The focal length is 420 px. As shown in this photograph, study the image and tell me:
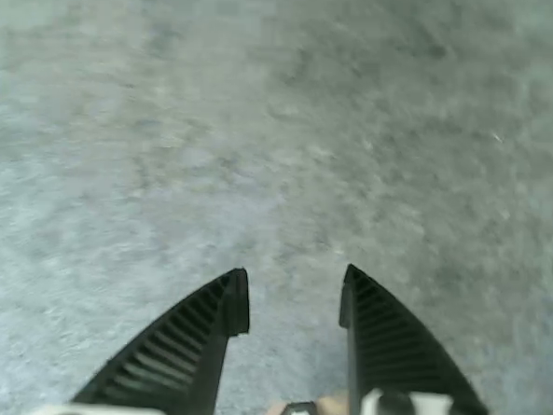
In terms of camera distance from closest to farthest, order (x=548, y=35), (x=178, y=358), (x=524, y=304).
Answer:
(x=178, y=358) < (x=548, y=35) < (x=524, y=304)

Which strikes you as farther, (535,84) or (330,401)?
(330,401)

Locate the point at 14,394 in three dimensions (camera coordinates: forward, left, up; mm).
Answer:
(255, 160, -114)

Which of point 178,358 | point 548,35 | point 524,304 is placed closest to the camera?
point 178,358

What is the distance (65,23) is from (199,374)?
17.4cm

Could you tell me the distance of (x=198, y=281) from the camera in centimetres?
23.1

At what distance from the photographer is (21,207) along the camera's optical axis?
217mm

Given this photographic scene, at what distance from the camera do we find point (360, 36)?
0.636 ft

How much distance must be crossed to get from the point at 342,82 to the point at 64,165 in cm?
14.2

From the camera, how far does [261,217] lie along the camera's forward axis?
220 mm

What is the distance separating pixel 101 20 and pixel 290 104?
3.66 inches

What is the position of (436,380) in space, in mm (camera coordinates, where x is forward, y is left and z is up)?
(82, -31, -34)

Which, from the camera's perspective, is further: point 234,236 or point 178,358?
point 234,236

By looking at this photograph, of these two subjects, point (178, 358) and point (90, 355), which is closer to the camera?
point (178, 358)

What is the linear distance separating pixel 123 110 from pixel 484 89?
6.78 inches

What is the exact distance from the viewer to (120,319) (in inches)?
9.37

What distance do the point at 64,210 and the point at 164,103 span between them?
7.7 cm

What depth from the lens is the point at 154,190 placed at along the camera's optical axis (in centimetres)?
21.5

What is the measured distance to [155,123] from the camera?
0.669 feet

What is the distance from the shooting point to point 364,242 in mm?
225

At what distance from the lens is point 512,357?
251 mm

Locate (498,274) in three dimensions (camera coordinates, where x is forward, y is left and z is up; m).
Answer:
(0.232, -0.122, -0.037)
